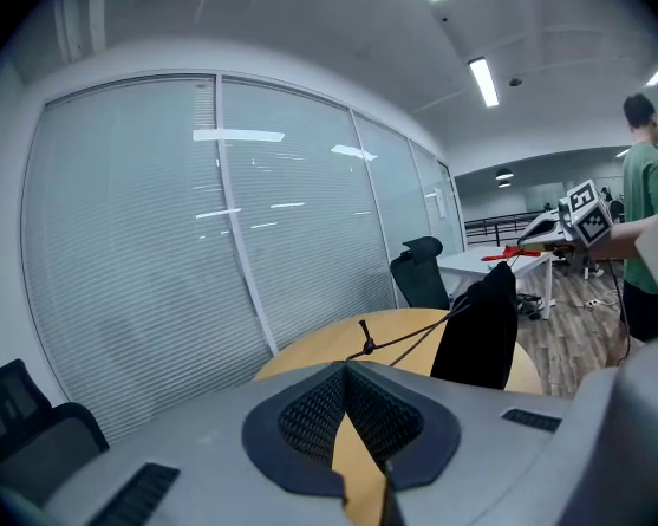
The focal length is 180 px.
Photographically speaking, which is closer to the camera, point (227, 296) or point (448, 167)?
point (227, 296)

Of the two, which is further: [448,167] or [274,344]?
[448,167]

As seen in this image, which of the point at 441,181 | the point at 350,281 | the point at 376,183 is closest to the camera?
the point at 350,281

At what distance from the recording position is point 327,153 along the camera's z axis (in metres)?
1.128

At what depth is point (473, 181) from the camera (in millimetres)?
3220

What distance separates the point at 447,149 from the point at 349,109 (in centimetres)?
298.5

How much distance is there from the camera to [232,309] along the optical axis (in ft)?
2.388

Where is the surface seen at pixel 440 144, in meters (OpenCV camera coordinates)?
(2.153, -2.385, 2.829)

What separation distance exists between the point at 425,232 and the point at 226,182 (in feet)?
6.672

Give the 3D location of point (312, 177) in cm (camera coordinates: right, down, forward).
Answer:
(-10.4, -52.2, 104.2)

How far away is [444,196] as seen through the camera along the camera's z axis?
2.605 m

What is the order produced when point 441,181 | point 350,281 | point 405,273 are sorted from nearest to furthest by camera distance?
point 405,273, point 350,281, point 441,181

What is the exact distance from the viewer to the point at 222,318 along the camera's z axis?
27.44 inches

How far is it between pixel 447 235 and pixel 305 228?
2494 mm

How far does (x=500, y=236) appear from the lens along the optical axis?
9.921 ft

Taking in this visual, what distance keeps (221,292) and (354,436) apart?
71.7cm

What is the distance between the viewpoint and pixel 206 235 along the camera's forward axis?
2.251ft

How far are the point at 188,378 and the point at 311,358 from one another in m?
0.548

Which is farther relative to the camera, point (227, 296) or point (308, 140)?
point (308, 140)

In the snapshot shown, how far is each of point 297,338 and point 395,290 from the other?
3.130ft

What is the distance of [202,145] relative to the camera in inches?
26.46

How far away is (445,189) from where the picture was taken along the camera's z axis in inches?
106.91

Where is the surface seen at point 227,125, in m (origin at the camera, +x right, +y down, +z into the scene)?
(-0.532, -0.717, 0.743)
